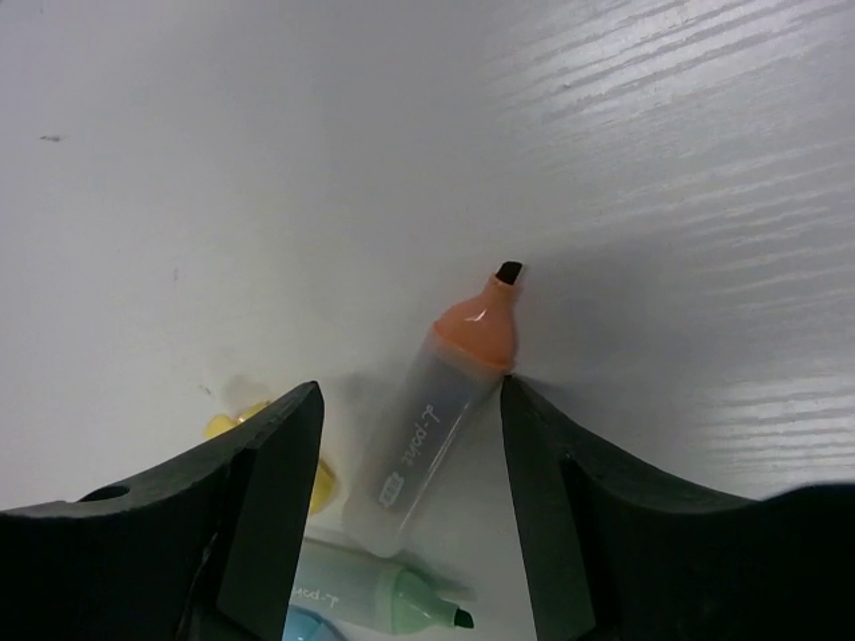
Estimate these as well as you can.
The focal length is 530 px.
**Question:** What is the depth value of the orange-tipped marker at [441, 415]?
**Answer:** 15.7 cm

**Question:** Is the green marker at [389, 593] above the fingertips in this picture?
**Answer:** no

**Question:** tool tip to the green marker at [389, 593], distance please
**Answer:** 7.3 cm

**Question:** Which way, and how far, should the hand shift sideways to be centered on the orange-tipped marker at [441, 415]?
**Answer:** right 0.9 cm

